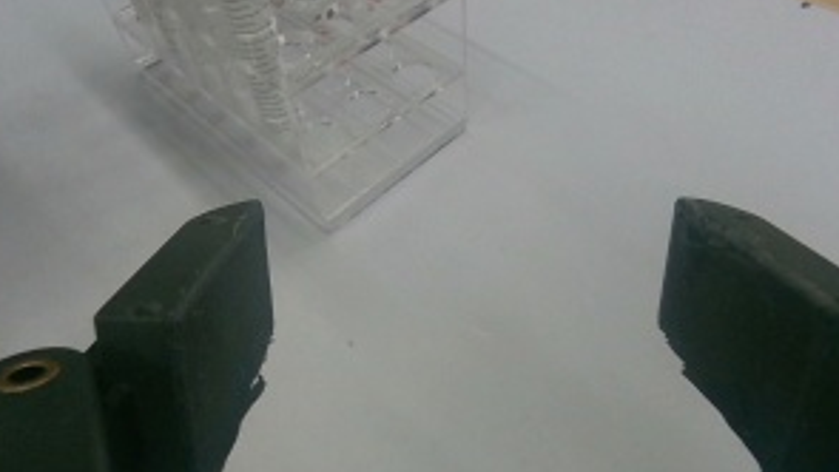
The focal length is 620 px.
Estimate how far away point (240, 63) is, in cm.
20.5
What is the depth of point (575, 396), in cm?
19.8
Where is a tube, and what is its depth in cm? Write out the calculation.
Location: (234, 4)
Edges: (227, 21), (269, 4)
Apparent size = √((269 − 227)² + (21 − 4)²) = 45 px
Actual size ≈ 1.5 cm
Distance from the camera = focal length × actual size / apparent size = 620 × 1.5 / 45 = 20.7 cm
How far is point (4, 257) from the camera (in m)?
0.246
